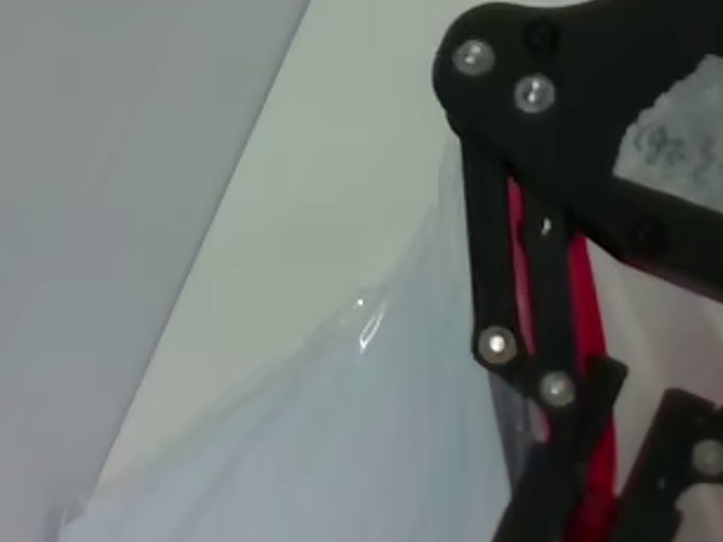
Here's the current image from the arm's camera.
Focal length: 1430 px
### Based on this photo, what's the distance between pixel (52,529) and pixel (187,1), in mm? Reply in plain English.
About 216 millimetres.

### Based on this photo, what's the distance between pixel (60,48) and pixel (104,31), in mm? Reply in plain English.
About 26 millimetres.

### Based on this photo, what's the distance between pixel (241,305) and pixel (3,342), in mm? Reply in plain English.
About 87 millimetres.

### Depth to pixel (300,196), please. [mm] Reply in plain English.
It's roughly 536 millimetres from the lens.

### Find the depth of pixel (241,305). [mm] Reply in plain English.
Depth: 512 millimetres.

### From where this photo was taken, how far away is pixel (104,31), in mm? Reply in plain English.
That's 527 millimetres.

